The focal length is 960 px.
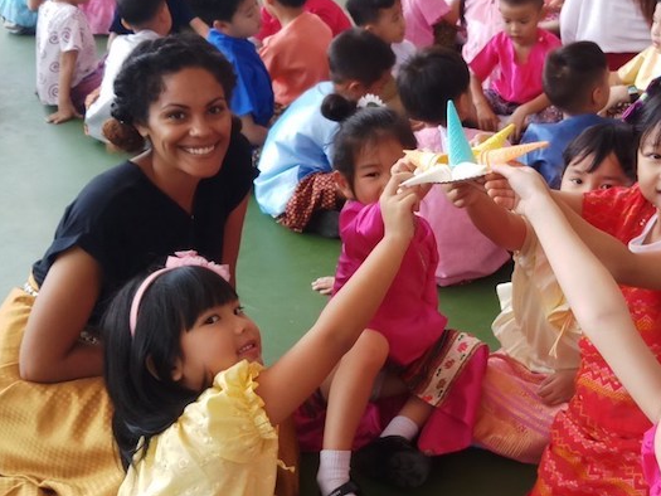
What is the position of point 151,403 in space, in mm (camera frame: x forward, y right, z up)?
(1521, -276, -243)

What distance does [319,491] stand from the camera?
83.4 inches

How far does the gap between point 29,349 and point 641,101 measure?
199cm

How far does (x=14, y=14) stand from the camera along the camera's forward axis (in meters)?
6.00

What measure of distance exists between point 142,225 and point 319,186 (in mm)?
1350

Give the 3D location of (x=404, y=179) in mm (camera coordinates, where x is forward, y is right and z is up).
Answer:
(1702, 133, 121)

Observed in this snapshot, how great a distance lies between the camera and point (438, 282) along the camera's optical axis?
2958 millimetres

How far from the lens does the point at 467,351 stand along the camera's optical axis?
2.23m

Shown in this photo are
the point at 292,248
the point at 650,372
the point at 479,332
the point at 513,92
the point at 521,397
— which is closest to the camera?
the point at 650,372

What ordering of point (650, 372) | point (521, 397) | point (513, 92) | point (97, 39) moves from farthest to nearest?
point (97, 39) > point (513, 92) > point (521, 397) > point (650, 372)

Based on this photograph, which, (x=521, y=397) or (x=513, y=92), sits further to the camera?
(x=513, y=92)

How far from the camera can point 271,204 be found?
3484 mm

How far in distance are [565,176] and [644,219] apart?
464 mm

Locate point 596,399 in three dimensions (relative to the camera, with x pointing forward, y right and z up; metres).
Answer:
(1.86, 0.53, -0.30)

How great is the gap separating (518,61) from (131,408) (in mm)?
2745

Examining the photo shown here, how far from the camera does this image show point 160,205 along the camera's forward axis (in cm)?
205

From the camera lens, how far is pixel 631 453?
1.81 m

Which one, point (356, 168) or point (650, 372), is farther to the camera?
point (356, 168)

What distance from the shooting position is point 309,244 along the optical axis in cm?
330

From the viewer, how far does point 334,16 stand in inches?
183

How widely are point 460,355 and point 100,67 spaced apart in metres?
3.13

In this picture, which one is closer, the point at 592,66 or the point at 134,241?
the point at 134,241

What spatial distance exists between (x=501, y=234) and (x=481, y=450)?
581 millimetres
